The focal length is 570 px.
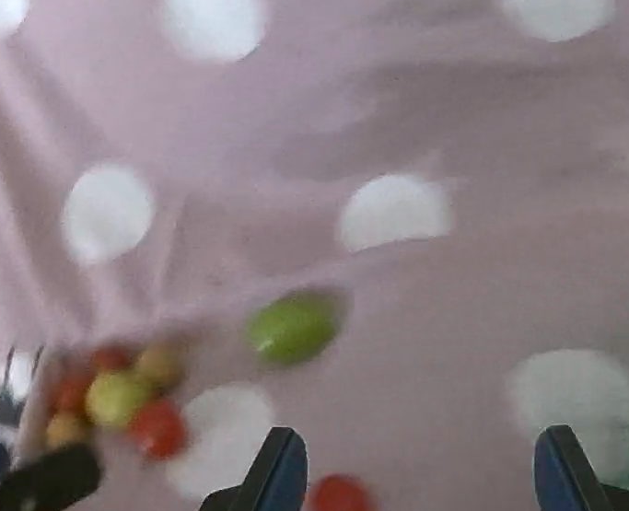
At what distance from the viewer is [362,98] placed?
13.16 inches

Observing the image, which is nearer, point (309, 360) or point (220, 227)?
point (309, 360)

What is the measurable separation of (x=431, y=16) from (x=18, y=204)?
0.983ft

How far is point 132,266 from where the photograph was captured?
0.362m

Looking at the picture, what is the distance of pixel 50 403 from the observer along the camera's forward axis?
0.326 metres

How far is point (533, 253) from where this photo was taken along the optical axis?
32.2cm

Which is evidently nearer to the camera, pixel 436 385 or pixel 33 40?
pixel 436 385

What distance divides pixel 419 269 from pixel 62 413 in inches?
9.29

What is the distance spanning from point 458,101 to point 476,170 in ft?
0.156

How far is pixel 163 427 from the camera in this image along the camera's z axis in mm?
287

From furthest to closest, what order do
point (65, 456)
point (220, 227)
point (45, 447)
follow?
point (220, 227) → point (45, 447) → point (65, 456)

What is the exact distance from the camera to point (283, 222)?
1.229 ft

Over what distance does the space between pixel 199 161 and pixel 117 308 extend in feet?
0.363

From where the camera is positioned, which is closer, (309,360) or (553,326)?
(553,326)

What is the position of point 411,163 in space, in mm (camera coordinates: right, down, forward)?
(60, -59, 355)

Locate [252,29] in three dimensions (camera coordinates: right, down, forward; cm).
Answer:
(-4.1, -13.4, 32.2)

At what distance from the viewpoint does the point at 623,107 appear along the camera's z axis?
12.13 inches

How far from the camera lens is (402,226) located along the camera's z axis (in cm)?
35.7

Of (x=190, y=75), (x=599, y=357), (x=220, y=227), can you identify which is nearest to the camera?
(x=599, y=357)

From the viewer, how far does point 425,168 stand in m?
0.356

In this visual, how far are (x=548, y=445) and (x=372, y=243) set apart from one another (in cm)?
25.9

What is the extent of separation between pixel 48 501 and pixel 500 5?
316 millimetres

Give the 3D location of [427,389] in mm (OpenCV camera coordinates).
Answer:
(53, 64, 263)
